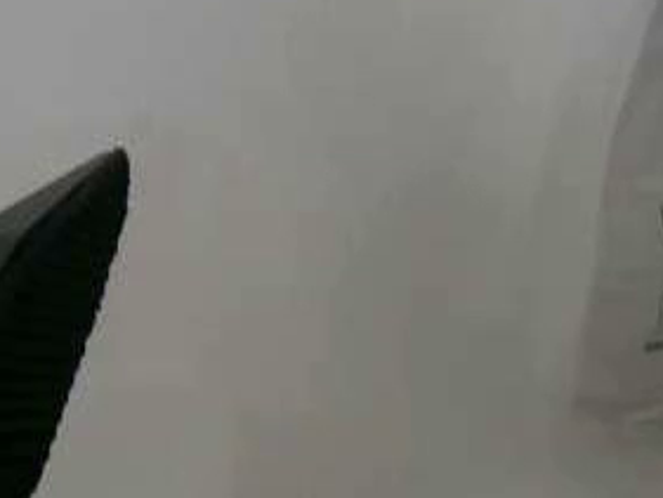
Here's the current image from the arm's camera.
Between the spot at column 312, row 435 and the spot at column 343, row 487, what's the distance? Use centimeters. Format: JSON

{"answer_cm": 3.9}

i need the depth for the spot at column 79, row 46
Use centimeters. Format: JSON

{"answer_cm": 48.4}

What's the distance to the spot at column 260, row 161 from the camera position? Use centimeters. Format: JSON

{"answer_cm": 50.7}

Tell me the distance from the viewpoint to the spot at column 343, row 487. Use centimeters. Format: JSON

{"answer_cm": 56.8}

